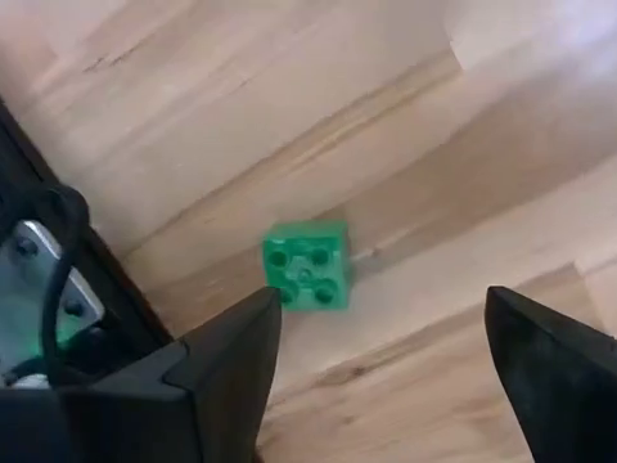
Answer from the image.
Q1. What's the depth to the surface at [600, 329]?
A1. 167 mm.

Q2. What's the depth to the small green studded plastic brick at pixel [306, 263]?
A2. 163 mm.

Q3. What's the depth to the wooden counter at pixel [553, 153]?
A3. 152 mm.

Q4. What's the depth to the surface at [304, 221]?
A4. 182 mm.

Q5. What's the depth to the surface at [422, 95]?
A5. 156 mm.

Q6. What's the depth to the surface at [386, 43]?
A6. 154 mm.

